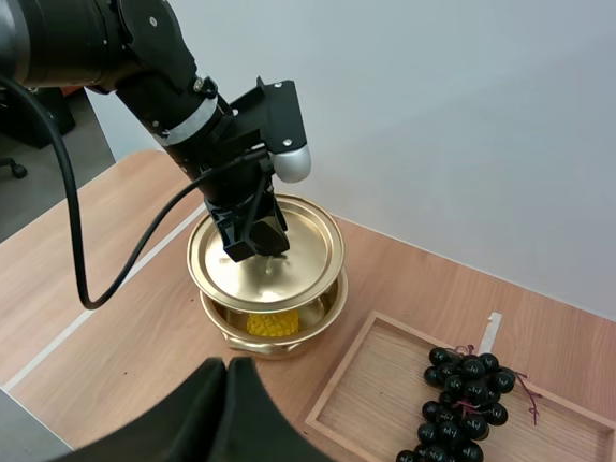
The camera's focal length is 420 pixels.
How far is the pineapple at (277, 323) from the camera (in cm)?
46.0
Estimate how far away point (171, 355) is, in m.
0.492
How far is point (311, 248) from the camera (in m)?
0.461
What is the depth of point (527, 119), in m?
0.402
